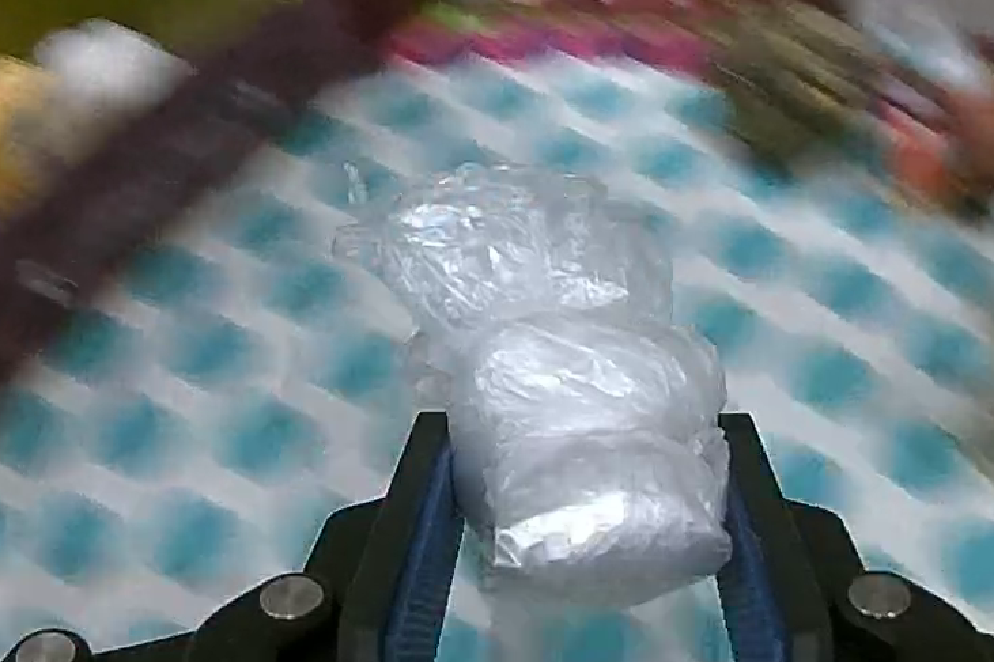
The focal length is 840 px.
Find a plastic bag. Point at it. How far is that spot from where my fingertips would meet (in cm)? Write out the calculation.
Where the fingertips would meet: at (589, 455), depth ≈ 12.9 cm
Plastic bag: at (589, 445), depth ≈ 9.6 cm
Ahead = object depth − fingertip depth = 9.6 − 12.9 = -3.3 cm
Right of the fingertips ≈ 0.0 cm
Down from the fingertips ≈ -1.1 cm
Distance = √(ahead² + right² + down²) = √((-3.3)² + 0.0² + (-1.1)²) = 3.5 cm
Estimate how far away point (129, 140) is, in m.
0.22
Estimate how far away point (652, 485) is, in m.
0.09
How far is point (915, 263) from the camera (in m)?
0.25
